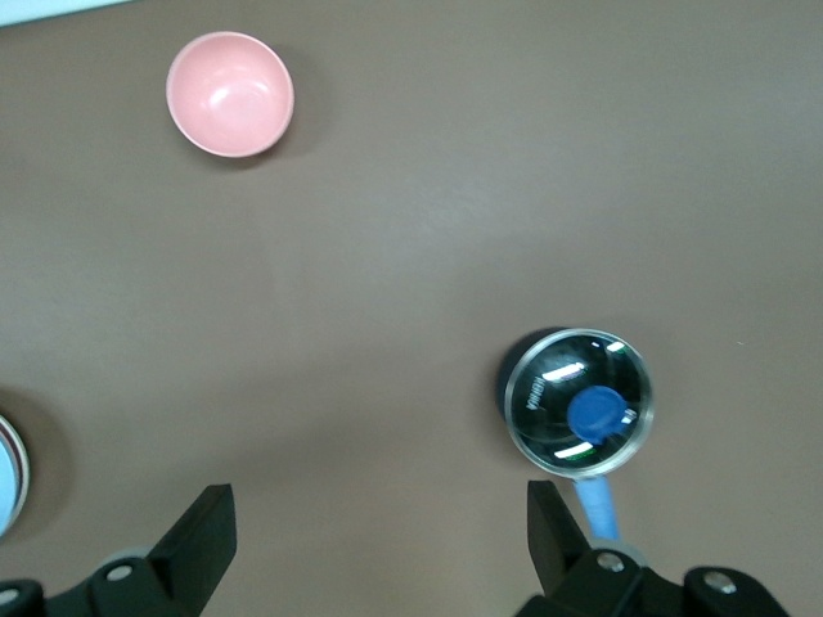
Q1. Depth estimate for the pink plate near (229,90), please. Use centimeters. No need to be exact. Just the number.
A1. 61

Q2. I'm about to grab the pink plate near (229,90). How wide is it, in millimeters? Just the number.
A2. 148

